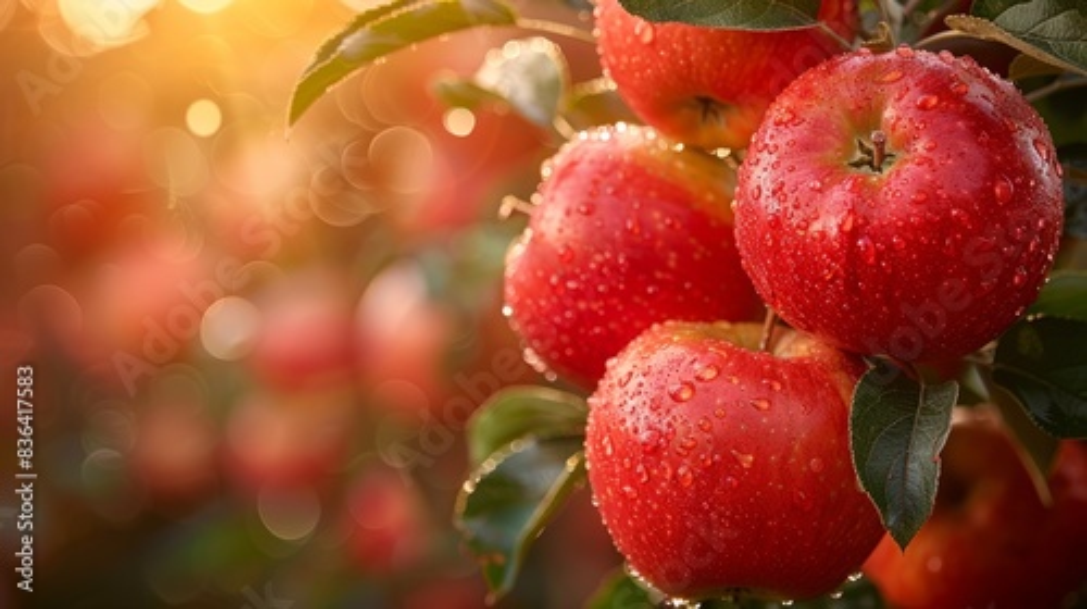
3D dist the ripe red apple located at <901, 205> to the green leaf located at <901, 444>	59 millimeters
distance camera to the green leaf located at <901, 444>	559 millimeters
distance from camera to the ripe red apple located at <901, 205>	543 millimeters
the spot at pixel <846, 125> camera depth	562 millimeters
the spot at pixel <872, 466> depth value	556 millimeters
